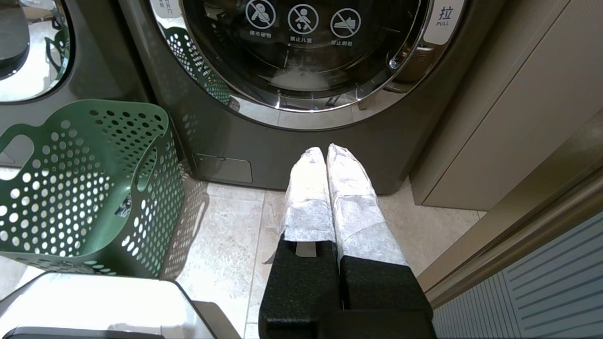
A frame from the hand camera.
The spot at pixel 128,242 sits 59.3 cm from the camera.
The vector from the spot at pixel 486,152 to the spot at pixel 549,49 has a length of 28.4 cm.
In camera coordinates, the spot at pixel 529,67 has a depth of 57.1 cm.
Of the spot at pixel 549,49 and the spot at pixel 486,152, the one farther from the camera is the spot at pixel 486,152.
In terms of distance to the camera, between the spot at pixel 201,246 and the spot at pixel 467,71 the larger belongs to the spot at pixel 201,246.
Relative to the camera, the spot at pixel 499,76 sits at a depth of 60.6 cm.
